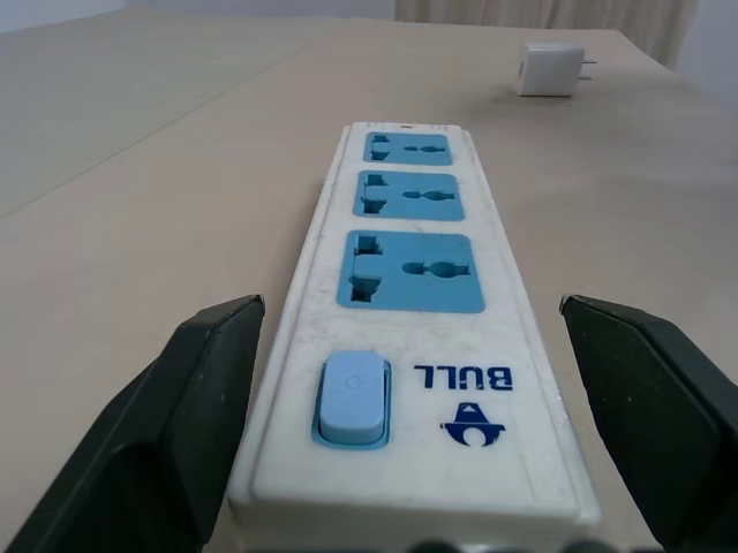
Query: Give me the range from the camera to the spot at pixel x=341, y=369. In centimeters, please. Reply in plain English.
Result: The estimated depth of the spot at pixel x=341, y=369 from the camera is 8.4 centimeters.
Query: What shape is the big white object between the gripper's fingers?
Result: It is a long rectangular block with slightly rounded corners.
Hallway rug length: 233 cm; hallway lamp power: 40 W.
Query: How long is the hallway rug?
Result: The hallway rug is 233 cm long.
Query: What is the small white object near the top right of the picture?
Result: A plug-in charger
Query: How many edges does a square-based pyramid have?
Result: Eight edges
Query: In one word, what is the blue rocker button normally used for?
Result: Switching
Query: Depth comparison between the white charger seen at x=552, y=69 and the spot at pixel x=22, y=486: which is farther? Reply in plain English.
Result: Of the white charger seen at x=552, y=69 and the spot at pixel x=22, y=486, the one with the larger depth is the white charger seen at x=552, y=69.
